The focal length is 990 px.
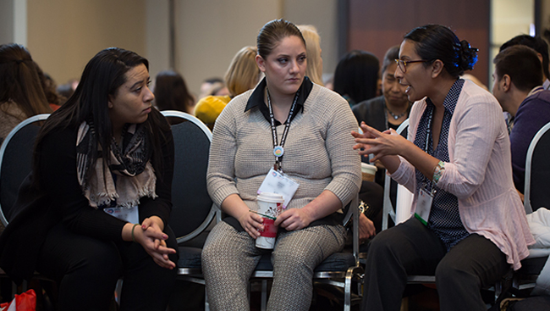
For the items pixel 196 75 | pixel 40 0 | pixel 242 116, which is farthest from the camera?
pixel 196 75

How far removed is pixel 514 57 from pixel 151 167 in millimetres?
2105

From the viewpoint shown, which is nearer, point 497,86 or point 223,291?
point 223,291

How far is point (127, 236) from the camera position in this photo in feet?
12.1

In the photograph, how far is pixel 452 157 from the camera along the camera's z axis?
3.65 metres

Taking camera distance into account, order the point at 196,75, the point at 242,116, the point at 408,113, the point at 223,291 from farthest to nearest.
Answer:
the point at 196,75 > the point at 408,113 > the point at 242,116 > the point at 223,291

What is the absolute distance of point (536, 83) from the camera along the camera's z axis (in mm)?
5152

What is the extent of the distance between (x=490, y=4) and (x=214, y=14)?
452 cm

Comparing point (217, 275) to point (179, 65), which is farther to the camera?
point (179, 65)

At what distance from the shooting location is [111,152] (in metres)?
3.78

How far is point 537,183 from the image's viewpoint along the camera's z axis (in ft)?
14.0

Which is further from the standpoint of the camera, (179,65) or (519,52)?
(179,65)

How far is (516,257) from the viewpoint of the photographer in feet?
11.6

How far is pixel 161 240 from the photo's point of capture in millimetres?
3594

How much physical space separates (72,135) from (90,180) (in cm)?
19

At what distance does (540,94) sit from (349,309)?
157 cm

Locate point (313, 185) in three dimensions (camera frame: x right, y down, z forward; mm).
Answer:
(161, 124, 4164)

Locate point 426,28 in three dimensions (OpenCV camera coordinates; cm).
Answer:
(57, -48, 376)

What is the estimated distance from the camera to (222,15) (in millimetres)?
16547

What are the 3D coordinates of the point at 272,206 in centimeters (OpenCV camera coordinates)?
(-1, 19, 375)

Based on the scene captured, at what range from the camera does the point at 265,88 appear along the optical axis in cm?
453

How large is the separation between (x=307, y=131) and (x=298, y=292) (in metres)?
0.83

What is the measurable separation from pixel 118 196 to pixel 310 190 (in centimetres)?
80
